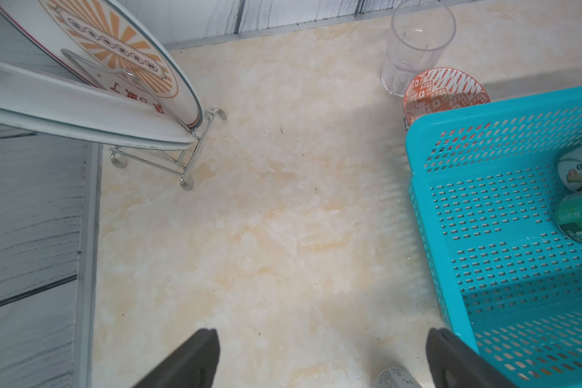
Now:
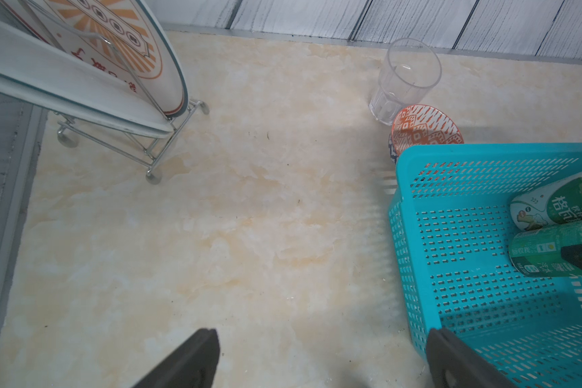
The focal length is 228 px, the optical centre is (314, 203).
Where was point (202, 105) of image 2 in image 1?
[219, 112]
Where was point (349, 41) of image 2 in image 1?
[355, 15]
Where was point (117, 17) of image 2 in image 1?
[135, 49]
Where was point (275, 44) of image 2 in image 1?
[280, 37]
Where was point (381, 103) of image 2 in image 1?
[393, 75]
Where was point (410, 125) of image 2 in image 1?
[426, 93]
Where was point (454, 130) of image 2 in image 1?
[478, 89]
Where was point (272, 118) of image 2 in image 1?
[283, 112]
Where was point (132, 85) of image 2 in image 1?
[158, 106]
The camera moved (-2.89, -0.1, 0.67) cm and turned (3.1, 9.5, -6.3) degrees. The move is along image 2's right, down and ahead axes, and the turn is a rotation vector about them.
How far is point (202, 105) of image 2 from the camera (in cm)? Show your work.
In image 1: (219, 112)
Lens distortion: small, but non-square pixels can throw off triangulation
Estimated depth ≈ 32.3 cm
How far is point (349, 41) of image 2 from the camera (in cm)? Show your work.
In image 1: (355, 15)
Lens distortion: small, but non-square pixels can throw off triangulation
Estimated depth ≈ 42.6 cm
